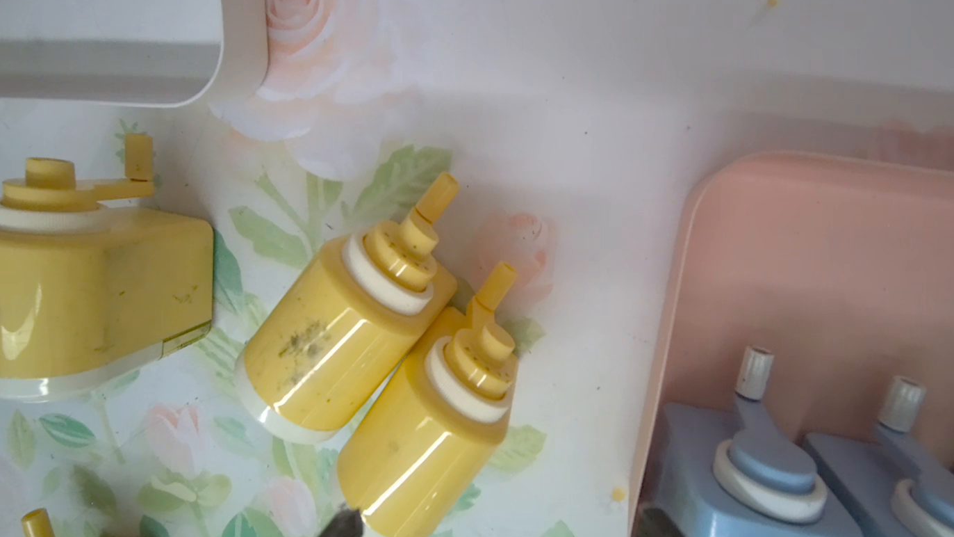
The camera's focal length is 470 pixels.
Does aligning the hand with the light blue pencil sharpener at <754, 508> involve moving right?
[a] Yes
[b] No
Answer:
[a] Yes
Does aligning the hand with the yellow sharpener at <87, 279> involve moving right?
[a] Yes
[b] No
Answer:
[b] No
How far in the gripper's pointing direction does the light blue pencil sharpener at <754, 508> lie beyond the fingertips?
[a] 93 mm
[b] 44 mm
Answer:
[b] 44 mm
